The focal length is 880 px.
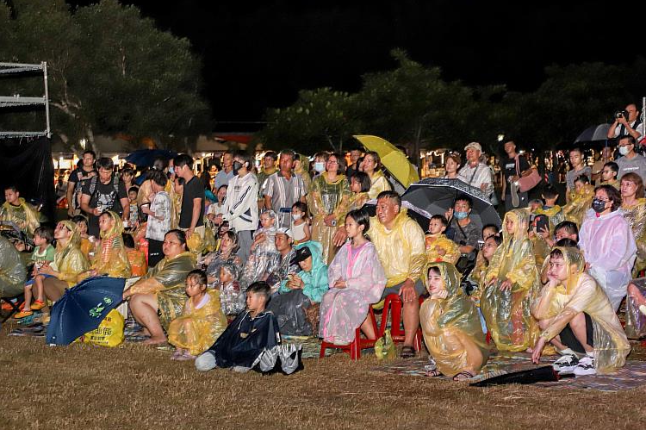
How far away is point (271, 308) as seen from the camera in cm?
845

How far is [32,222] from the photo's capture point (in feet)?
36.8

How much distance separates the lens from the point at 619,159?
10.7 metres

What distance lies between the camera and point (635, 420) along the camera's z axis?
5.63 m

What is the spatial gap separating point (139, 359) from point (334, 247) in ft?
8.39

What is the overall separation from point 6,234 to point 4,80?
75.2ft

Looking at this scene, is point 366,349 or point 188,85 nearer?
point 366,349

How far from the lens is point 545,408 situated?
19.4ft

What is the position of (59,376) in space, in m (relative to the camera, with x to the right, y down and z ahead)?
(-2.11, 1.29, 7.07)

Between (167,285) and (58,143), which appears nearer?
(167,285)

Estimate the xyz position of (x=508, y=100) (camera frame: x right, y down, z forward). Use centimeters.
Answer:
(833, -514, 3964)

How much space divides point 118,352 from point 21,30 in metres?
25.9

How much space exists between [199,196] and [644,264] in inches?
190

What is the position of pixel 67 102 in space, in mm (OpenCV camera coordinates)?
(-9452, -4144, 32813)

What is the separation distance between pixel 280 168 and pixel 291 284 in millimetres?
2976

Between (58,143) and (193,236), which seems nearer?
(193,236)

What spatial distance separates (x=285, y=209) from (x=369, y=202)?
1554 millimetres

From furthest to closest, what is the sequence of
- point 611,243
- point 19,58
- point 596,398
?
point 19,58 > point 611,243 > point 596,398

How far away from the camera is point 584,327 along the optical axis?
276 inches

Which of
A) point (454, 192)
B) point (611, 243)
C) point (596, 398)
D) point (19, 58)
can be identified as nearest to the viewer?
point (596, 398)

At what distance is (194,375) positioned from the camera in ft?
23.0

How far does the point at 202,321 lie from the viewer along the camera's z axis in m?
7.79

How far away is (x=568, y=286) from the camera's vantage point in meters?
7.05
